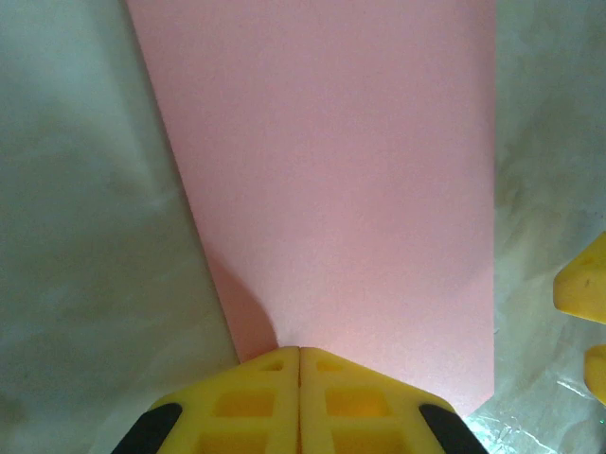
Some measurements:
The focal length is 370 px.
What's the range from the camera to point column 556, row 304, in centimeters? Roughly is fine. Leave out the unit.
15

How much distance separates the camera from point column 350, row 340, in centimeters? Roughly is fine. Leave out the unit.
11

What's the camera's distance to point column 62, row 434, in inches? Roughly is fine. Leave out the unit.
3

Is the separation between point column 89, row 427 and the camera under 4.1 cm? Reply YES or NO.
NO.

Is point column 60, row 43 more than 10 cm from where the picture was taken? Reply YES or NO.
NO.

